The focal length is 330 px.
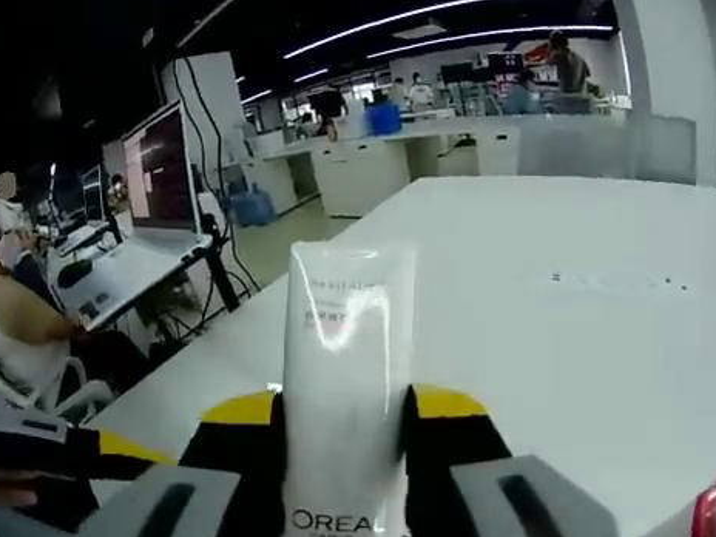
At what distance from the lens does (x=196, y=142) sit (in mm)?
3736

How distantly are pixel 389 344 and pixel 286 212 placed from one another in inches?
149.70

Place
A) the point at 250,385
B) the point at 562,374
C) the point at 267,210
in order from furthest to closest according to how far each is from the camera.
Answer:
1. the point at 267,210
2. the point at 250,385
3. the point at 562,374

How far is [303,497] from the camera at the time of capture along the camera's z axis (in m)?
0.088

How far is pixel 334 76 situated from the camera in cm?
483.1

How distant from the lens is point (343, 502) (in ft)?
0.290

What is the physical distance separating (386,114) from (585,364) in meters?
2.764

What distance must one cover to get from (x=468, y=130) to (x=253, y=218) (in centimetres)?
246.1

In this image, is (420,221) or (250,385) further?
(420,221)

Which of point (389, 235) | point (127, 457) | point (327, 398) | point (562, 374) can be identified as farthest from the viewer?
point (389, 235)

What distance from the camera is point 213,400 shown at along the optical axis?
1.161 feet

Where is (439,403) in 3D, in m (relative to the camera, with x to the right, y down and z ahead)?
(0.027, 0.045, 0.098)

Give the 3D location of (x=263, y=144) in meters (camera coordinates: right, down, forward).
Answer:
(-1.092, -1.423, 3.428)

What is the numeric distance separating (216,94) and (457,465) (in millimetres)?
5079

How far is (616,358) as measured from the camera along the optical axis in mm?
262

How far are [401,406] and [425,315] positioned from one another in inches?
13.09

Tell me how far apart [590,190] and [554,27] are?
213.26 inches

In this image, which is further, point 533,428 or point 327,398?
point 533,428

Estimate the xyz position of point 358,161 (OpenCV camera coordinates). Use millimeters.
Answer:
(10, -918, 2677)

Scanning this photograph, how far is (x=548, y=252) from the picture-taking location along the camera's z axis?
48.5 centimetres

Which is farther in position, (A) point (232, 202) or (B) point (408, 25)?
(B) point (408, 25)

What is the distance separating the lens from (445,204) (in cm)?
79.9

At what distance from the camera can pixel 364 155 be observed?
2622 millimetres
